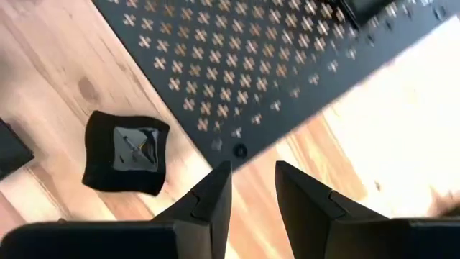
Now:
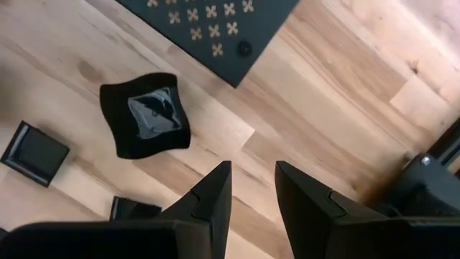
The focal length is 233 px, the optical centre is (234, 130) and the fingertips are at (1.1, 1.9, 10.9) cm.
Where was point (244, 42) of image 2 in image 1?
[242, 145]
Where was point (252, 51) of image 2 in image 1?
[246, 155]
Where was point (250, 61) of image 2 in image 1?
[241, 161]
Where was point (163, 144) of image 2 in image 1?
[133, 181]
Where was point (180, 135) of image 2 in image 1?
[152, 178]
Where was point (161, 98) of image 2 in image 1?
[148, 137]
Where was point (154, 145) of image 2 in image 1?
[123, 179]
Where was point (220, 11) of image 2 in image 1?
[230, 113]
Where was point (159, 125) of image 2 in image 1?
[135, 161]
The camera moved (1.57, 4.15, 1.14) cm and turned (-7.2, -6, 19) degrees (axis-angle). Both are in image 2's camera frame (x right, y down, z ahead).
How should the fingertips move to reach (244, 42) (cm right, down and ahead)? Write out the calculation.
In image 1: (242, 145)
Lens distortion: small
Without the rotation = (242, 145) rotated by (7.2, 6, -19) degrees = (266, 109)
Parallax in y = 109 - 42 = 67 px
Pixels from centre = 109 - 130 = -21 px
Depth = (focal length · move down - pixels from centre · move ahead) / parallax = (233 · 4.15 - (-21) · 1.14) / 67 = (966.95 - (-23.94)) / 67 = 990.89 / 67 = 14.8 cm
Right of the camera = (x - centre x) · depth / focal length = (244 - 234) · 14.8 / 233 = 0.6 cm
Down from the camera = (y - centre y) · depth / focal length = (42 - 130) · 14.8 / 233 = -5.6 cm
Offset = (right, down, depth) - fingertips = (0.6, -5.6, 14.8) - (1.1, 1.9, 10.9) = (-0.5, -7.5, 3.9) cm
Between the fingers? no
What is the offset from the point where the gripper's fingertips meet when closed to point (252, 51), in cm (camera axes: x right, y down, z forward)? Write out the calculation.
In image 1: (246, 155)
Lens distortion: small
Without the rotation = (246, 155) rotated by (7.2, 6, -19) degrees = (273, 117)
Parallax in y = 117 - 51 = 66 px
Pixels from centre = 117 - 130 = -13 px
Depth = (focal length · move down - pixels from centre · move ahead) / parallax = (233 · 4.15 - (-13) · 1.14) / 66 = (966.95 - (-14.82)) / 66 = 981.77 / 66 = 14.9 cm
Right of the camera = (x - centre x) · depth / focal length = (252 - 234) · 14.9 / 233 = 1.2 cm
Down from the camera = (y - centre y) · depth / focal length = (51 - 130) · 14.9 / 233 = -5.1 cm
Offset = (right, down, depth) - fingertips = (1.2, -5.1, 14.9) - (1.1, 1.9, 10.9) = (0.1, -7.0, 4.0) cm
Between the fingers? no
